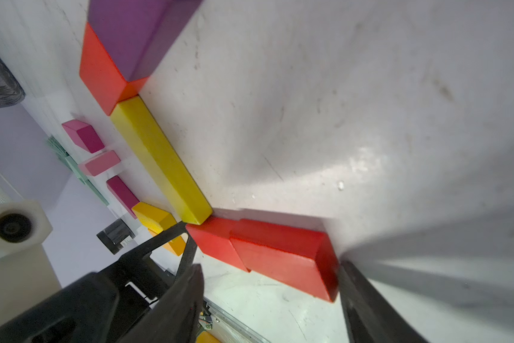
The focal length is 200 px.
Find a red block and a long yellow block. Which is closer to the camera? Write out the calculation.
Red block: at (291, 254), depth ≈ 9.1 cm
Long yellow block: at (131, 116), depth ≈ 12.4 cm
Depths: 9.1 < 12.4
Closer: red block
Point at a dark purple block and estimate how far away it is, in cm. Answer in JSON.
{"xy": [139, 14], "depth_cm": 6.9}
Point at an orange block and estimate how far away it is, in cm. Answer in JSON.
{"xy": [111, 89], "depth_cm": 11.3}
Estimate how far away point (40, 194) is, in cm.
57.1
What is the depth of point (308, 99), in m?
0.066
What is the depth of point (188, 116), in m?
0.110
